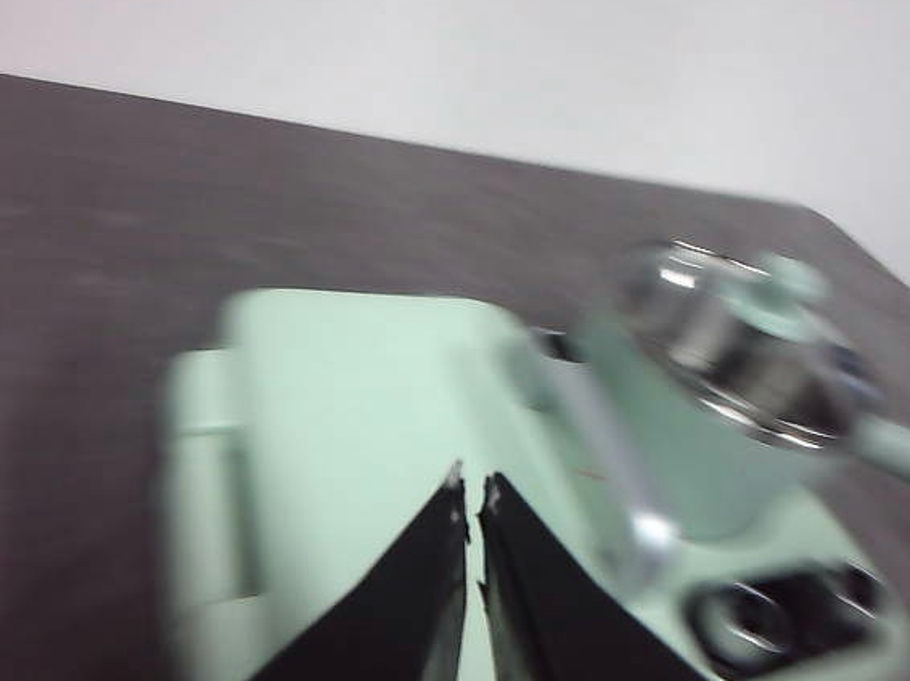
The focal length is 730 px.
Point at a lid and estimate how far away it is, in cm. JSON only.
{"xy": [732, 326], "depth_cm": 37.9}
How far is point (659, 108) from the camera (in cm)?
86.5
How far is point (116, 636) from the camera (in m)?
0.308
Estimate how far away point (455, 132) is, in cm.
80.0
